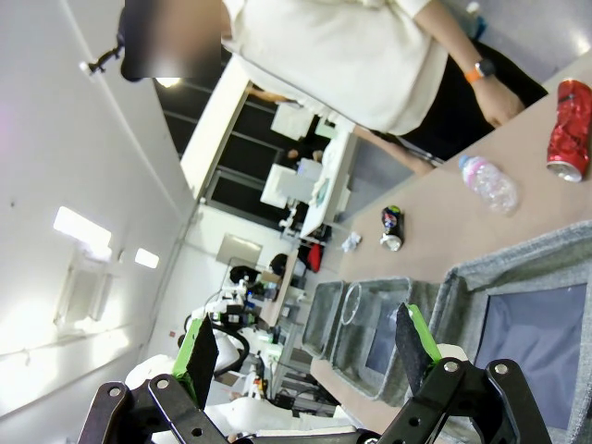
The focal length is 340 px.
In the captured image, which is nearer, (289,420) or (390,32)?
(390,32)

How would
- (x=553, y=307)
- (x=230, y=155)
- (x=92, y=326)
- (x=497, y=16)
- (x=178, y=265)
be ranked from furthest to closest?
(x=230, y=155) > (x=178, y=265) > (x=92, y=326) > (x=497, y=16) > (x=553, y=307)

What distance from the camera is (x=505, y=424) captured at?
6.9 centimetres

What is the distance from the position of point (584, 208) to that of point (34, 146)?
237.7 cm

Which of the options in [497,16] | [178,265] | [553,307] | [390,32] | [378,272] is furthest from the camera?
[178,265]

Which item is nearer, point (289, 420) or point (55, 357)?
point (289, 420)

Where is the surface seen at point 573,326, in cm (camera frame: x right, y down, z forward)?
(29.5, 10.2, 25.8)

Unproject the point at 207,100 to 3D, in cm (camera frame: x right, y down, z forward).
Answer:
(-184.8, -276.8, 680.7)

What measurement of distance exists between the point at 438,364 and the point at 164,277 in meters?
6.045

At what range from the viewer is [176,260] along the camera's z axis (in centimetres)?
604.3

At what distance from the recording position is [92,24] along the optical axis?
163.4cm

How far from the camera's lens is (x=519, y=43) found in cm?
159.0

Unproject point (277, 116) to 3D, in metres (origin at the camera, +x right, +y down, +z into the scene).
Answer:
(-0.340, -2.304, 6.680)

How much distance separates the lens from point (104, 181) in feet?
8.714

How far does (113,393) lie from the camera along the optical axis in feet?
0.284

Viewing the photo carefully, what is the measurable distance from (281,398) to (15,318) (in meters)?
2.026

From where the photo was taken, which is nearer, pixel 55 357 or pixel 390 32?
pixel 390 32

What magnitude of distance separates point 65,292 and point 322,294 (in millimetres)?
2414

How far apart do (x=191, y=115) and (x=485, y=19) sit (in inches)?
235.29

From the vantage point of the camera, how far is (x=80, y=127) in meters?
2.036

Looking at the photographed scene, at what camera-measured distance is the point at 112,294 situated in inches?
135.64

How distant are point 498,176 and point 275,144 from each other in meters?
6.809

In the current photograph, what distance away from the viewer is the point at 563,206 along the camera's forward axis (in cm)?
33.0
